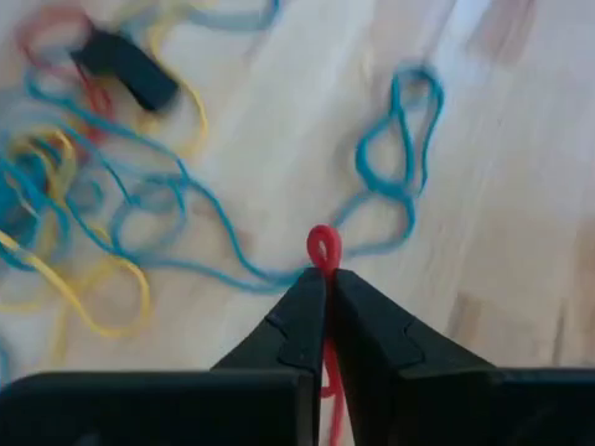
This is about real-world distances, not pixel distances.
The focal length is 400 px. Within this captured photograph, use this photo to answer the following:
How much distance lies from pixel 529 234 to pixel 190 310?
154 mm

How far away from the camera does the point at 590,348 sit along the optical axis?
16.8cm

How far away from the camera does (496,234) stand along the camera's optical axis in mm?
183

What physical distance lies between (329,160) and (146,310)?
0.104m

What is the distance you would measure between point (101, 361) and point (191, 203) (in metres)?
0.073

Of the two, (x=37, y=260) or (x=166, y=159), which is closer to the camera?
(x=37, y=260)

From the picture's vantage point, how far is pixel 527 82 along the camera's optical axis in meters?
0.212

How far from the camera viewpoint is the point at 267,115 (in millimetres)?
198

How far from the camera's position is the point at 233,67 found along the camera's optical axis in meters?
0.207

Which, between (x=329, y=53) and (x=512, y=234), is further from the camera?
(x=329, y=53)

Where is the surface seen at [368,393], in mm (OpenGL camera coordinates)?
(13, -31, -74)

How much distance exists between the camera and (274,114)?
0.652 ft

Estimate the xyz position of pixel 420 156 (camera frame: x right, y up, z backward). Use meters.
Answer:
(0.059, 0.032, -0.194)

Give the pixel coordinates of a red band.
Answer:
[324,248]

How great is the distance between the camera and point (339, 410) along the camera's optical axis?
0.156 meters

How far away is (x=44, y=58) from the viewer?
204mm

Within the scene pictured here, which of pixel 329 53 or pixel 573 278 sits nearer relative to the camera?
pixel 573 278

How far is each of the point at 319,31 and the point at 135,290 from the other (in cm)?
16.1
